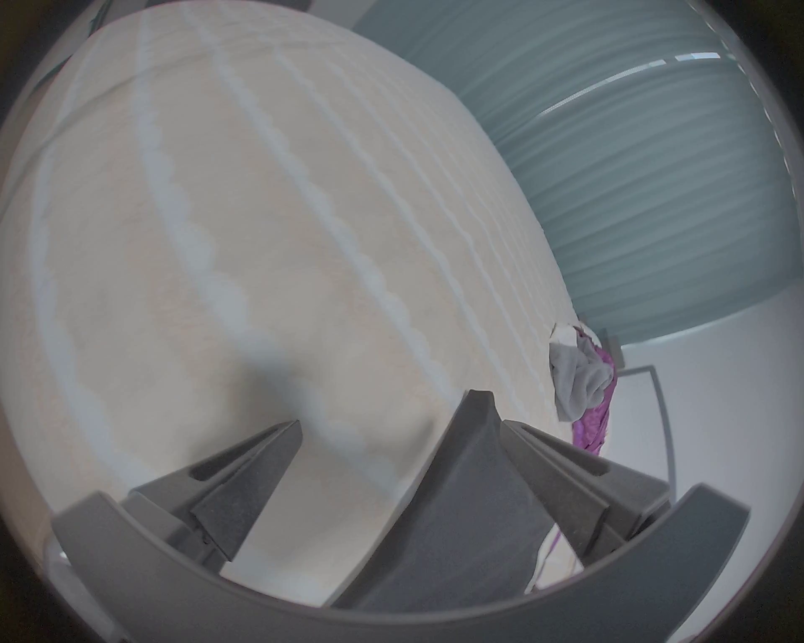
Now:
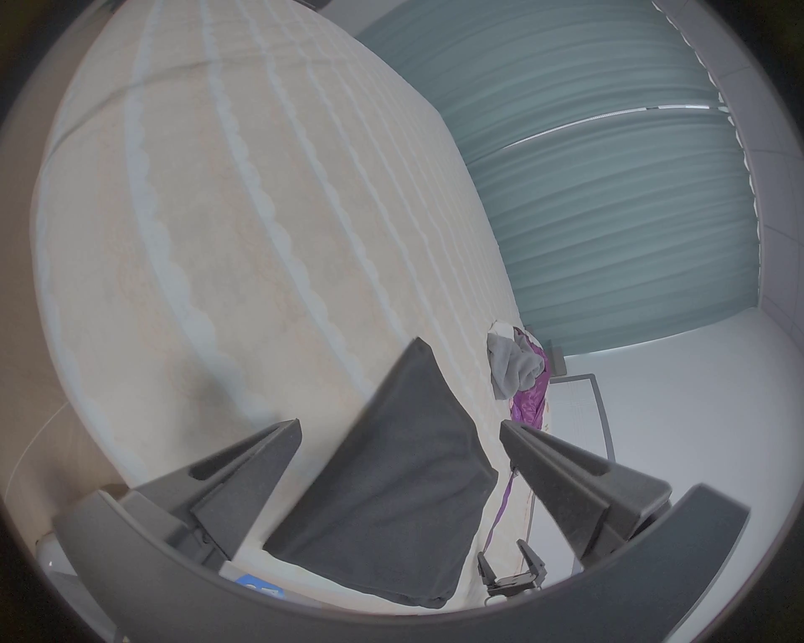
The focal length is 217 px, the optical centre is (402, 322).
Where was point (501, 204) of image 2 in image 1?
[539, 183]
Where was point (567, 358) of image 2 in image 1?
[624, 348]
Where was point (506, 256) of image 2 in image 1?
[551, 239]
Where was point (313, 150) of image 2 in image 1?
[287, 140]
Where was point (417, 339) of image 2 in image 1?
[472, 395]
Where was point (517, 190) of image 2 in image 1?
[555, 165]
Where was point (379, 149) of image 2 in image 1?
[391, 128]
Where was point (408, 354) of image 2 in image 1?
[460, 425]
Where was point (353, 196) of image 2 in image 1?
[356, 194]
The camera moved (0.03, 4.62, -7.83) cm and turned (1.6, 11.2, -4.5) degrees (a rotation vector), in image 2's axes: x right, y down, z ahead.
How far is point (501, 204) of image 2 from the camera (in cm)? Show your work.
Same point in image 1: (539, 183)
Lens distortion: too large to triangulate
Depth ~ 133.0 cm
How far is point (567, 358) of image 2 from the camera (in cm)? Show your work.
Same point in image 1: (624, 348)
Lens distortion: too large to triangulate
Depth ~ 157.4 cm
